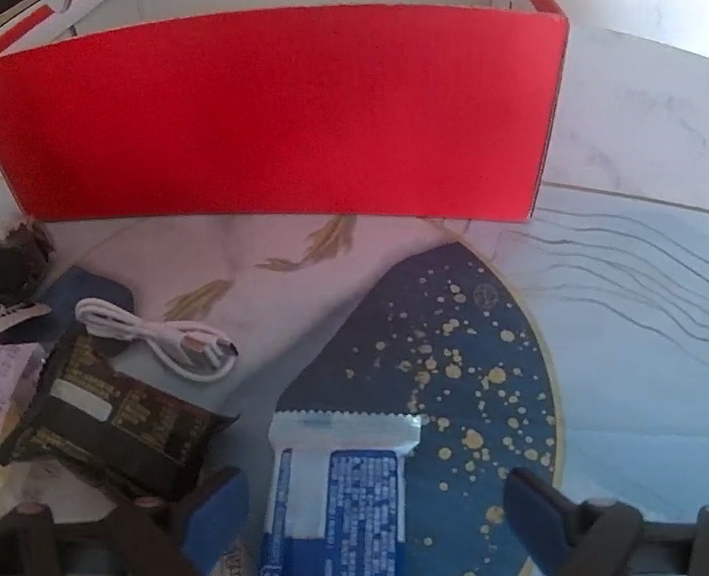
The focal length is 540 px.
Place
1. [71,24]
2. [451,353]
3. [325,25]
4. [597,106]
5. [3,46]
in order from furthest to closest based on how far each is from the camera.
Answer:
[597,106] → [71,24] → [3,46] → [451,353] → [325,25]

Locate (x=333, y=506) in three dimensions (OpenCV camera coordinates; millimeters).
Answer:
(-7, 65, 152)

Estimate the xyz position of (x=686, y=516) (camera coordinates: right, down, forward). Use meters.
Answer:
(0.118, 0.078, 0.153)

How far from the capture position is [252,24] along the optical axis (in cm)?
18.6

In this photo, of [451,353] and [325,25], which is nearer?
[325,25]

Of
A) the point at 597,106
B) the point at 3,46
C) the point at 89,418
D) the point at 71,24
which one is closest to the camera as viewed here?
the point at 89,418

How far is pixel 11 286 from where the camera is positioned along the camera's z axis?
0.192m

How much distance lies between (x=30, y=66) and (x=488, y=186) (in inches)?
8.57

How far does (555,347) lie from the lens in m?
0.206

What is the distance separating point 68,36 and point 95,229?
5.44 inches

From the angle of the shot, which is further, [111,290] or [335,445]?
[111,290]

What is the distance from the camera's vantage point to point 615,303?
0.219m

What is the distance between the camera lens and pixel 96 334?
0.218m

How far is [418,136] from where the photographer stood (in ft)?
0.730

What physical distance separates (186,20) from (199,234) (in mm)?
109

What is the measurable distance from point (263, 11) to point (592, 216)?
0.185 meters

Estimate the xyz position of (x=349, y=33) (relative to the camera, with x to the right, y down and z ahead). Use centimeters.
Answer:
(-0.3, -9.6, 18.7)

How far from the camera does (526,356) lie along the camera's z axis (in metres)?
0.204

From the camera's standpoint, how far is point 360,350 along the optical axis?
209mm

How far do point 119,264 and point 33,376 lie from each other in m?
0.089

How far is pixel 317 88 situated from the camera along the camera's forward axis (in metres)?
0.208

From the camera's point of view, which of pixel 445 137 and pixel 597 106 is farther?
pixel 597 106

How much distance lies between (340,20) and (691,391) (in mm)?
199
